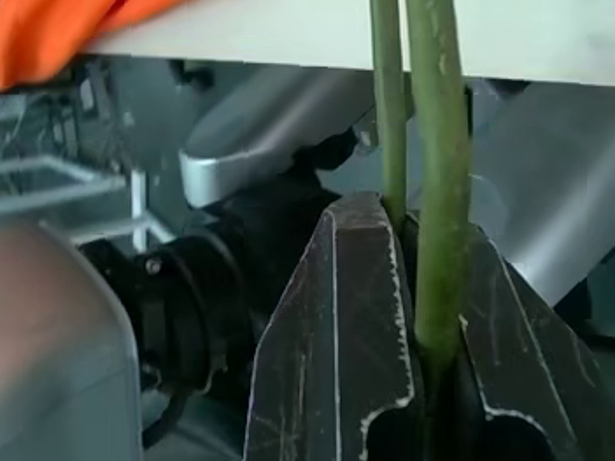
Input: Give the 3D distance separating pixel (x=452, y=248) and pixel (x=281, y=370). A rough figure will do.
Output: 0.02 m
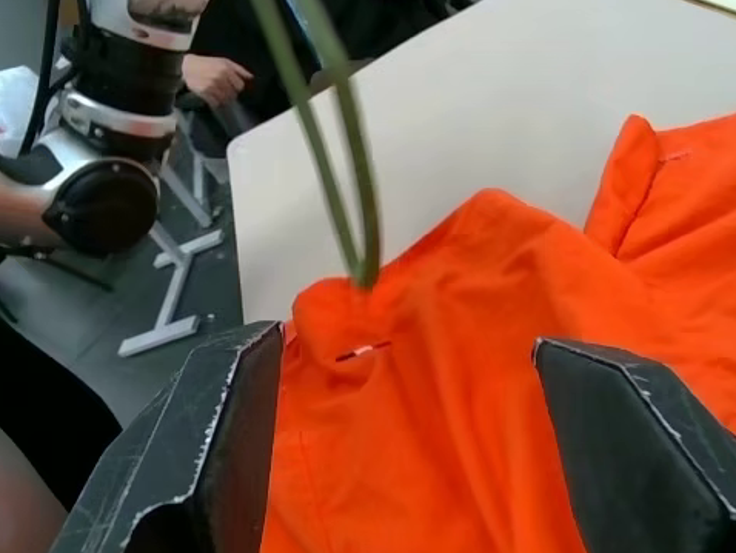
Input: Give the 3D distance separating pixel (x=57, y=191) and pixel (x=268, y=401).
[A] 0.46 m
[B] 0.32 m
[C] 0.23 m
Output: [B]
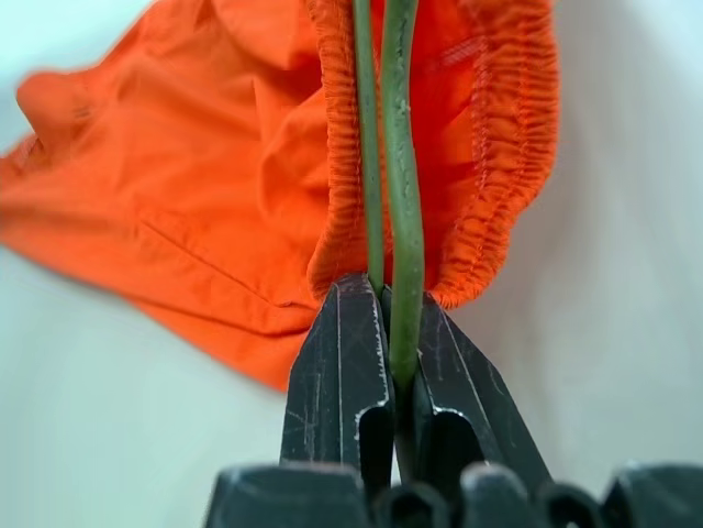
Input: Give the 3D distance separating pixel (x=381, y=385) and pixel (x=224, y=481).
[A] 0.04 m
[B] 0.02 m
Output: [B]
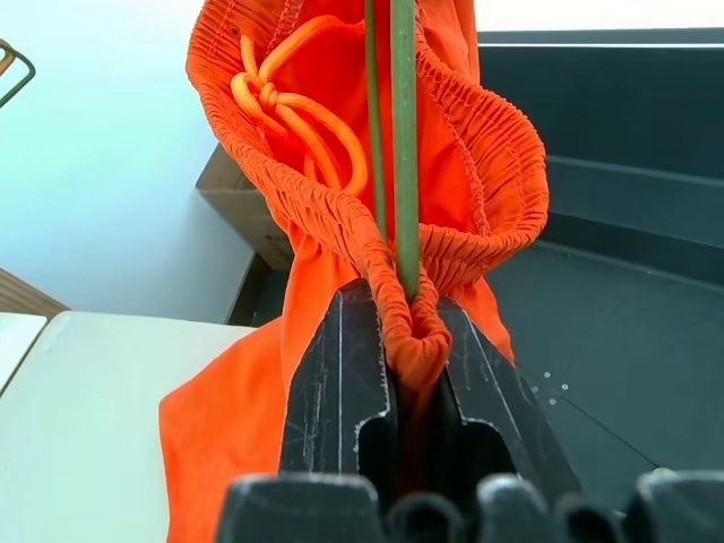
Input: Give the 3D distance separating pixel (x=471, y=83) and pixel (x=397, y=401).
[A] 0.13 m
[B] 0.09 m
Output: [B]
